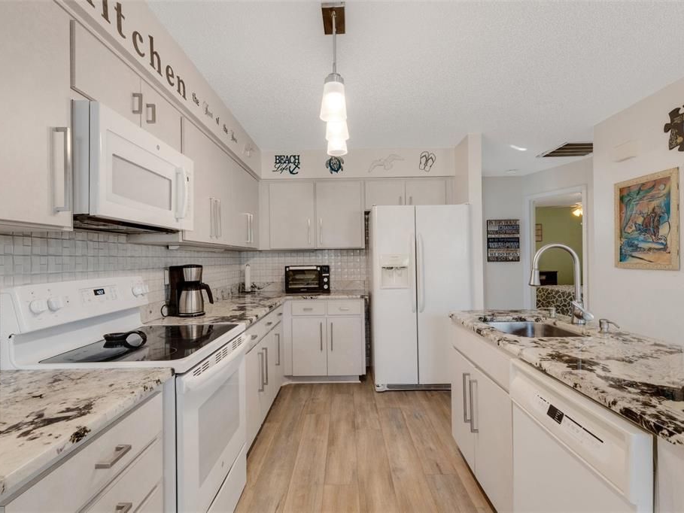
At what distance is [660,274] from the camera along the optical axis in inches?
97.8

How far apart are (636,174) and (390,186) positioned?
2.08m

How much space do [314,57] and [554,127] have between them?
2444 millimetres

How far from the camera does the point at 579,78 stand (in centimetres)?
230

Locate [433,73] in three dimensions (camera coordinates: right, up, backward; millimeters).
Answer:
(590, 1178, -2180)

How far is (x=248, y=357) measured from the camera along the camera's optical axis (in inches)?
85.0

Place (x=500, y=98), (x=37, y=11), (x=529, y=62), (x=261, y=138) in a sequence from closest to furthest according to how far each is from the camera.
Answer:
(x=37, y=11) → (x=529, y=62) → (x=500, y=98) → (x=261, y=138)

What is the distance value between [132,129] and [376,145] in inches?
106

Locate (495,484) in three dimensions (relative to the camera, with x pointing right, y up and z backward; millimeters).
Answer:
(710, -1057, -1569)

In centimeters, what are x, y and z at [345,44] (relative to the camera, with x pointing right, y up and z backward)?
(2, 116, -186)

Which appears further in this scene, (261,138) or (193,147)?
(261,138)

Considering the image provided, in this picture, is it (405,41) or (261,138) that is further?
(261,138)

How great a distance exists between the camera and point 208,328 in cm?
178

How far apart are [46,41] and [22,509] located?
122 centimetres

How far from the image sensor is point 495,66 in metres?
2.12

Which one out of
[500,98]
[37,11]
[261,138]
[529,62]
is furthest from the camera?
[261,138]

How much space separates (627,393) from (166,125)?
2097 millimetres

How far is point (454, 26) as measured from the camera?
5.71ft

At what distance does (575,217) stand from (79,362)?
30.7 feet

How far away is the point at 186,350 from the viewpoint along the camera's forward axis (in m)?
1.34

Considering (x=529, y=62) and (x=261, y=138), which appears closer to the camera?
(x=529, y=62)

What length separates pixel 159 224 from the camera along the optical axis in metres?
1.46

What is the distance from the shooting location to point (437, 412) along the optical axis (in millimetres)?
2780
